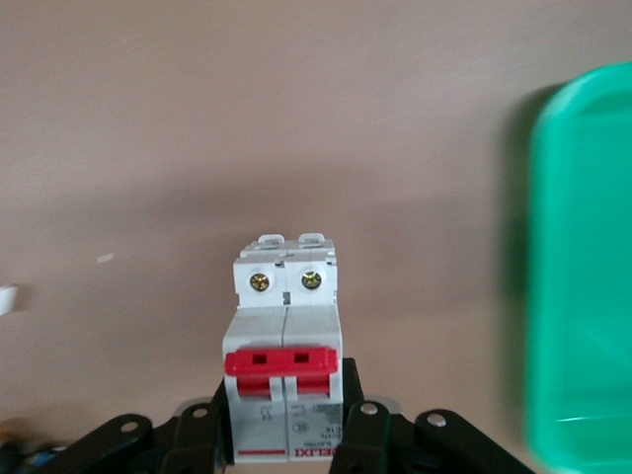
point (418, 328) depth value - 26cm
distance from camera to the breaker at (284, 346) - 11cm
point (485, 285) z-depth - 25cm
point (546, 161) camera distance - 21cm
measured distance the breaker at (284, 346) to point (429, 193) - 16cm
